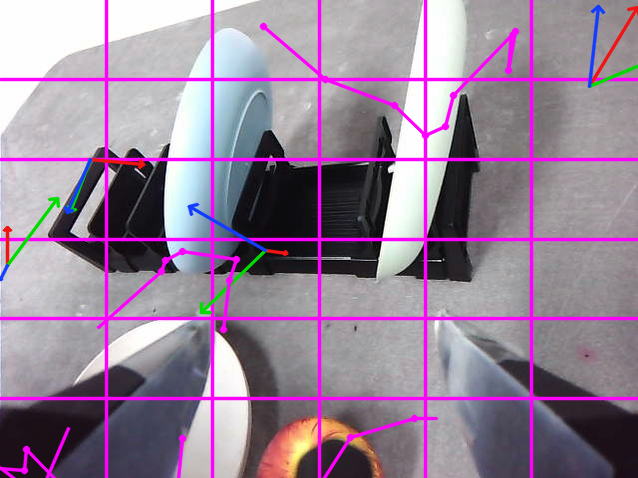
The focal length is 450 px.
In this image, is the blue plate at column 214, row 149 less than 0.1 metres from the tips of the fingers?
No.
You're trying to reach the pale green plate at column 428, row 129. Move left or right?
right
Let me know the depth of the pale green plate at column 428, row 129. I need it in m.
0.220
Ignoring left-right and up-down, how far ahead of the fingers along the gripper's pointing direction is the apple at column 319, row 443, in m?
0.085
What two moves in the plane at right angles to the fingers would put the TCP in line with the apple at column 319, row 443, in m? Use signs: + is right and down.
-0.004, +0.134
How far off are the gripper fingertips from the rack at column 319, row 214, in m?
0.299
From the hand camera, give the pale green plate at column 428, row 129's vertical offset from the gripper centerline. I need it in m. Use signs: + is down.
-0.042
